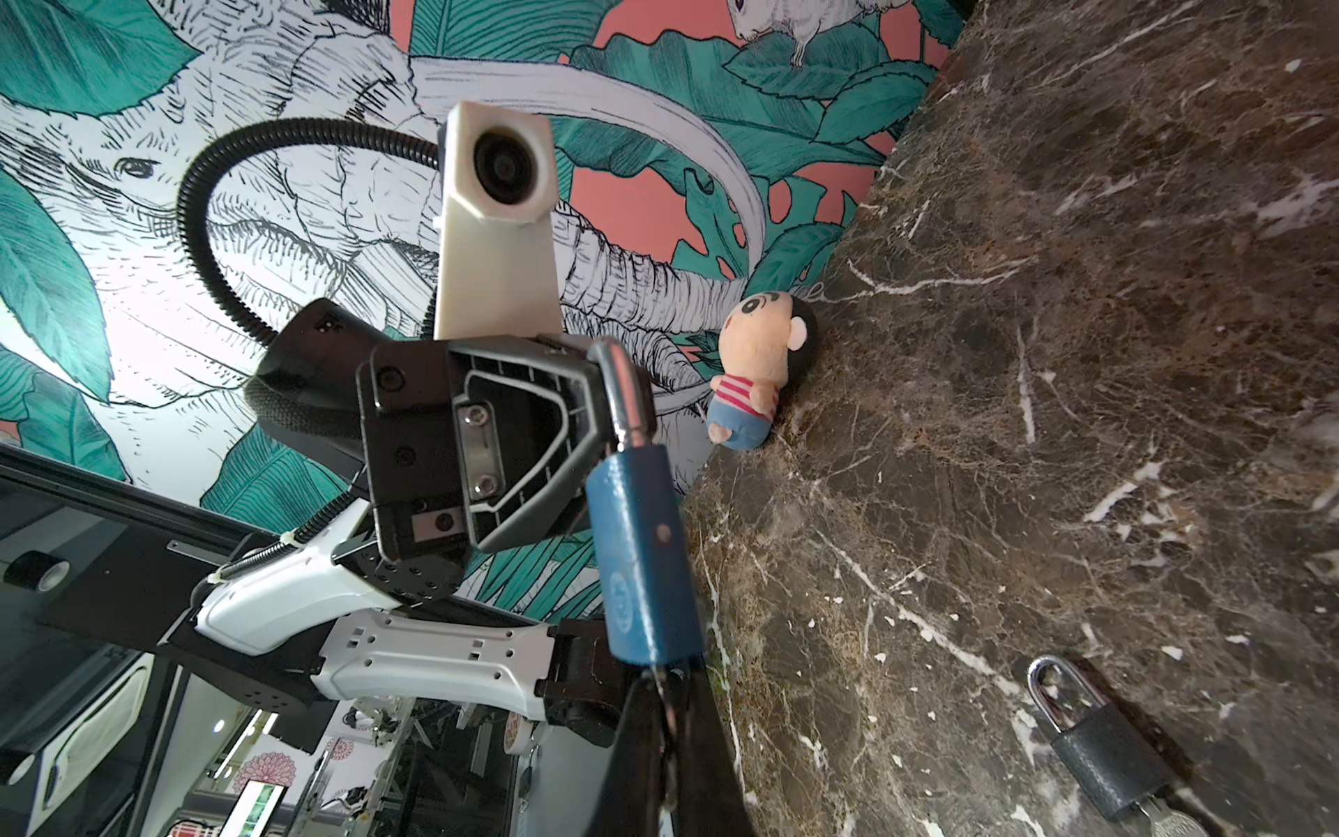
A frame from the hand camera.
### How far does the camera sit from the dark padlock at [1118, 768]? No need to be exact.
That's 19 centimeters.

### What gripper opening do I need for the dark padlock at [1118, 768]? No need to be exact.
Close to 3 centimeters.

